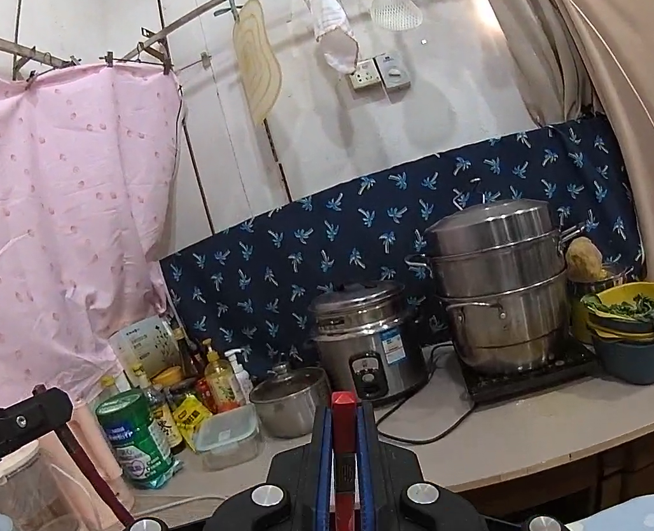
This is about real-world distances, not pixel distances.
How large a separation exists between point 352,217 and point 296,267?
0.713 feet

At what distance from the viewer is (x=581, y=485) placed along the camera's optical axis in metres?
0.56

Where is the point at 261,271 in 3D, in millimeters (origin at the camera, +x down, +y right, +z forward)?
(15, -194, 1170)

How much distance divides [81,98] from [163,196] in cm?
44.3

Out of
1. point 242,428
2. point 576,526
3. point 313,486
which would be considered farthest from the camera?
point 242,428

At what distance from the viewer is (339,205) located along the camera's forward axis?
42.85 inches

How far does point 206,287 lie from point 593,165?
121.1 centimetres

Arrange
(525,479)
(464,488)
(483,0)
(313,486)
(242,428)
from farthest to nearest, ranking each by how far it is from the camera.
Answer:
(483,0)
(242,428)
(525,479)
(464,488)
(313,486)

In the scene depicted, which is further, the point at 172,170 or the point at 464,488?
the point at 172,170

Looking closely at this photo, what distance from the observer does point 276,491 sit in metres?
0.07

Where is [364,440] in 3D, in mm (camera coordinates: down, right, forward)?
(45, 10, 95)

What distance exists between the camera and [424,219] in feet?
3.44

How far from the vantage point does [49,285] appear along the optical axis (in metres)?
0.78

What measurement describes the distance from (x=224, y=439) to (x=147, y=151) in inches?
35.71

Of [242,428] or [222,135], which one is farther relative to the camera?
[222,135]

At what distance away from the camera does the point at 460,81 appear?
110.2 cm

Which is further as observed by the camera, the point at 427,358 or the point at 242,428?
the point at 427,358

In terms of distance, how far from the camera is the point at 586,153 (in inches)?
35.13

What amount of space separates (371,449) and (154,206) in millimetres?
1252

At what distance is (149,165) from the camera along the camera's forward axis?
1148 millimetres

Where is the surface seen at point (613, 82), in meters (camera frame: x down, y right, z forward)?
(-0.532, 0.750, 0.770)

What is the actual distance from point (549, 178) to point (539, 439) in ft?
2.44

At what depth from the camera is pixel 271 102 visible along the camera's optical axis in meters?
0.94
